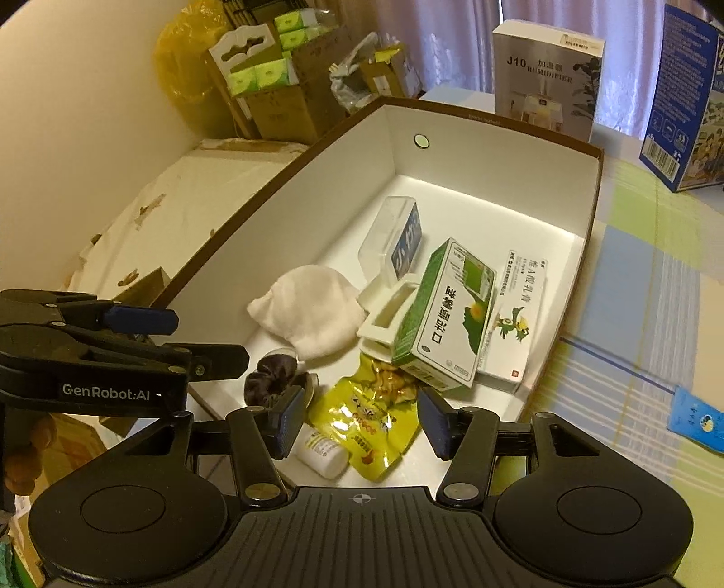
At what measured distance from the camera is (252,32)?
3.204 ft

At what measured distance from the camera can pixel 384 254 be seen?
0.279 m

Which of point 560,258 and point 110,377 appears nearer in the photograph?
point 110,377

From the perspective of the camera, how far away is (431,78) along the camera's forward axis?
1.308m

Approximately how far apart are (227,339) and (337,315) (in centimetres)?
10.7

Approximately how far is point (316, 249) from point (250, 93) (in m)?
0.915

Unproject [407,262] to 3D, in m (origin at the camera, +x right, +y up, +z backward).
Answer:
(0.042, 0.046, -0.310)

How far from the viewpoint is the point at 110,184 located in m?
1.092

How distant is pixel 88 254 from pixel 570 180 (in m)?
1.637

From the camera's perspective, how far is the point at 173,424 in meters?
0.078

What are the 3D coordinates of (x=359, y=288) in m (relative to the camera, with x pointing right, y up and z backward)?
(-0.003, 0.024, -0.333)

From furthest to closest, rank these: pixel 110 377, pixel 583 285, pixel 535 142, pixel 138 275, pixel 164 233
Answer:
pixel 164 233
pixel 138 275
pixel 583 285
pixel 535 142
pixel 110 377

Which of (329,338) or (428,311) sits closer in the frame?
(428,311)

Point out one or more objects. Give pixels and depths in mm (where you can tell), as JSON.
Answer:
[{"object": "striped tabletop", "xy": [634, 294], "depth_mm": 263}, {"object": "yellow snack pouch", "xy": [375, 420], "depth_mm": 248}, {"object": "blue box", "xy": [683, 99]}, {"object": "little white bottle", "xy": [322, 453], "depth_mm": 225}, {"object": "humidifier box", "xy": [548, 73], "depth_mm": 270}, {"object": "flat white carton", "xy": [520, 316], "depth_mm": 252}]

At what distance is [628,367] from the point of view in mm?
232

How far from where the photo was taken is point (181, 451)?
66 mm

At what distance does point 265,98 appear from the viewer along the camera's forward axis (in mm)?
946

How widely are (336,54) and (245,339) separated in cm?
114.5
